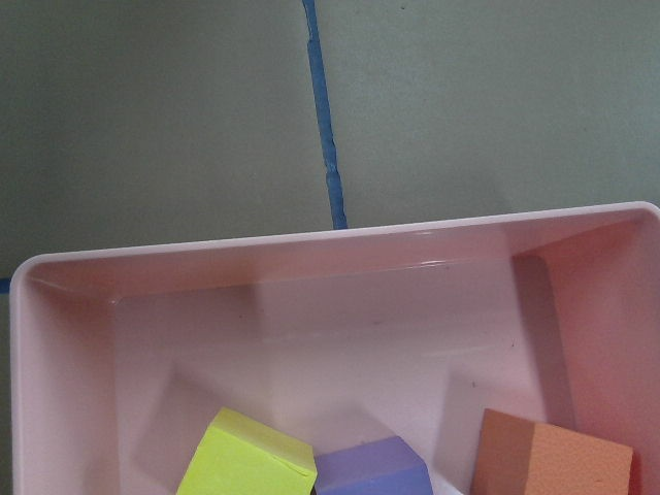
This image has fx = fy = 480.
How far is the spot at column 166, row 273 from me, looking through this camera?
10.5 inches
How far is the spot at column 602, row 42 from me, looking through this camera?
15.5 inches
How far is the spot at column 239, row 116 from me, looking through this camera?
13.8 inches
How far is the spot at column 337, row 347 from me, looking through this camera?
12.8 inches
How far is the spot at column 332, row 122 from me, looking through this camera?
14.0 inches
